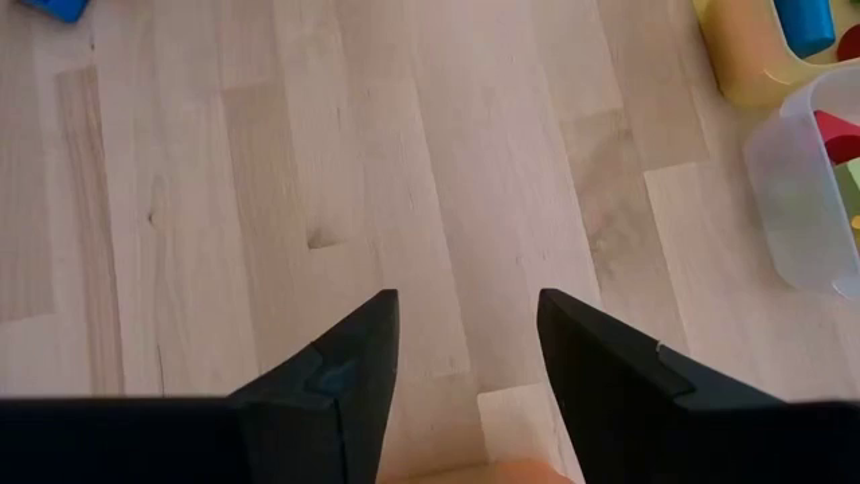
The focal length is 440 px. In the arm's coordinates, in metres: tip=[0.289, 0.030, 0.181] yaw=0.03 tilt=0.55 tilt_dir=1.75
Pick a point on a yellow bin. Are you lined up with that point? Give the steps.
Yellow bin: pixel (759, 69)
Going straight down, the gripper lands at: (472, 322)
Gap right in the image ≈ 0.175 m
Gap up in the image ≈ 0.149 m
Image right, in the arm's axes = (cos(yaw), sin(yaw)) = (cos(0.03), sin(0.03)) = (1.000, 0.030)
Image up, in the arm's axes = (-sin(yaw), cos(yaw)) = (-0.030, 1.000)
Move = gap right × image right + gap up × image up = 0.175 × (1.000, 0.030) + 0.149 × (-0.030, 1.000) = (0.171, 0.154) m
New position = tip + move = (0.289, 0.030) + (0.171, 0.154) = (0.460, 0.184) m
Distance to move = √(0.171² + 0.154²) = 0.230 m
Lined up (within 0.02 m)? 0.230 ≥ 0.02, so no
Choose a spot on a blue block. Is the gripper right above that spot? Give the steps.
Blue block: pixel (801, 32)
Going straight down, the gripper lands at: (472, 322)
Gap right in the image ≈ 0.214 m
Gap up in the image ≈ 0.182 m
Image right, in the arm's axes = (cos(yaw), sin(yaw)) = (cos(0.03), sin(0.03)) = (1.000, 0.030)
Image up, in the arm's axes = (-sin(yaw), cos(yaw)) = (-0.030, 1.000)
Move = gap right × image right + gap up × image up = 0.214 × (1.000, 0.030) + 0.182 × (-0.030, 1.000) = (0.209, 0.188) m
New position = tip + move = (0.289, 0.030) + (0.209, 0.188) = (0.498, 0.218) m
Distance to move = √(0.209² + 0.188²) = 0.281 m
Lined up (within 0.02 m)? 0.281 ≥ 0.02, so no
